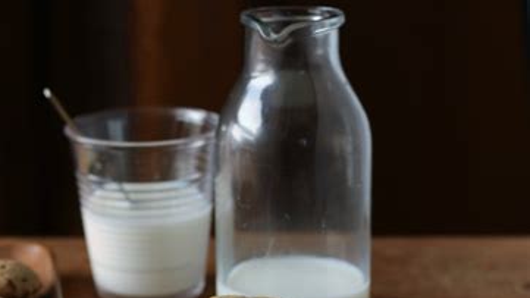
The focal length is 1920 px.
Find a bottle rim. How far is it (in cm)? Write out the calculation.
Position in the image: (291, 21)
Endpoints: (241, 22), (344, 19)
Size in pixels = sqrt((344 - 241)^2 + (22 - 19)^2) = 103 px
True size: about 5.7 cm
Depth = focal length * true size / size in pixels = 1920 * 5.7 / 103 = 106.3 cm
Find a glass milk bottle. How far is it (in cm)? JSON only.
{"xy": [295, 175], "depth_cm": 107.7}
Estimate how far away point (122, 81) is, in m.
1.46
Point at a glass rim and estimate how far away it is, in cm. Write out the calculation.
Position in the image: (144, 143)
Endpoints: (63, 131), (218, 124)
Size in pixels = sqrt((218 - 63)^2 + (131 - 124)^2) = 155 px
True size: about 9.1 cm
Depth = focal length * true size / size in pixels = 1920 * 9.1 / 155 = 112.7 cm
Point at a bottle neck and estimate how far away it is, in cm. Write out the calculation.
Position in the image: (291, 52)
Endpoints: (245, 55), (338, 50)
Size in pixels = sqrt((338 - 245)^2 + (55 - 50)^2) = 93 px
True size: about 5.2 cm
Depth = focal length * true size / size in pixels = 1920 * 5.2 / 93 = 107.4 cm
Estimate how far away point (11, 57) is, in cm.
146.8
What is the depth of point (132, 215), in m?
1.14
